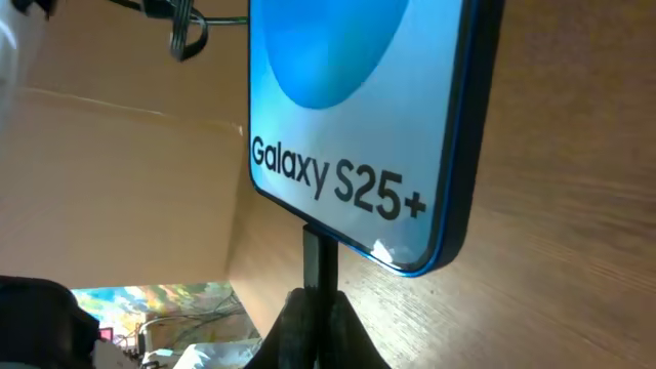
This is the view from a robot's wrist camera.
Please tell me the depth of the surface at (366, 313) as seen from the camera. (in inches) 15.7 in.
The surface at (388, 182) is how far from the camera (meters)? 0.063 m.
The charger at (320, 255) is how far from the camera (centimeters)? 9.2 cm.
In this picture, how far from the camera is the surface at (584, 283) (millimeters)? 221 mm.
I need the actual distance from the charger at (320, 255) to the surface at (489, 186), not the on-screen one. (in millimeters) 240 mm.
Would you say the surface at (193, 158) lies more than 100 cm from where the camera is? No.
